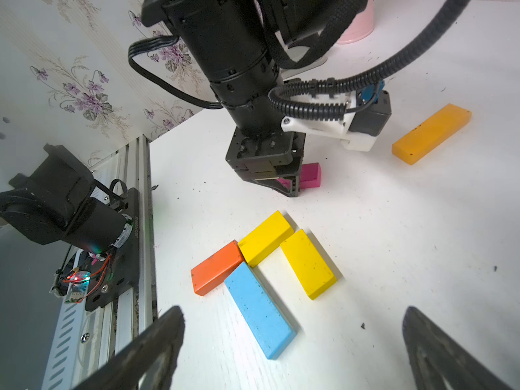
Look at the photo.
Question: Is the gripper going to be short of the light blue block @ <258, 311> even after moving 5 cm in the direction it points?
(1) Yes
(2) No
Answer: (1)

Question: what's the side-to-side gap from the fingers to the light blue block @ <258, 311>
(1) left: 2.9 cm
(2) right: 2.9 cm
Answer: (1)

